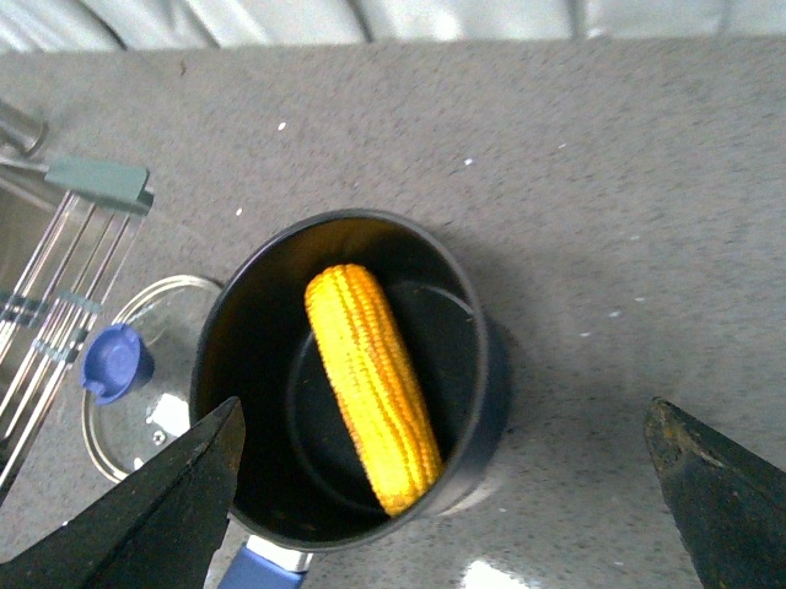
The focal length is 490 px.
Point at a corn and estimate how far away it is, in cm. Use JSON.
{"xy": [366, 362], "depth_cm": 28.1}
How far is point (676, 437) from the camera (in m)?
0.091
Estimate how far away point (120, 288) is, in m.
0.484
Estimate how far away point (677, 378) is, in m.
0.259
